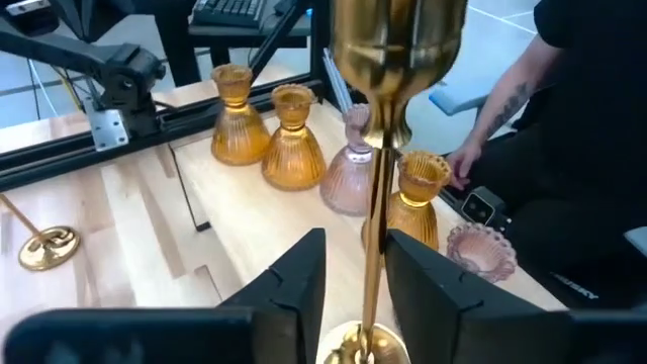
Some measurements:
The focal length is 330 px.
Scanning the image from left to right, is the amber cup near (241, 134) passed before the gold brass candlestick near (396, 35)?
Yes.

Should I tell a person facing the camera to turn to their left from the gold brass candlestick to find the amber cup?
No.

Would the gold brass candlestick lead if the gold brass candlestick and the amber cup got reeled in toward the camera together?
Yes.

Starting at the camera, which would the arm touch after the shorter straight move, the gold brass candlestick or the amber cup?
The gold brass candlestick.

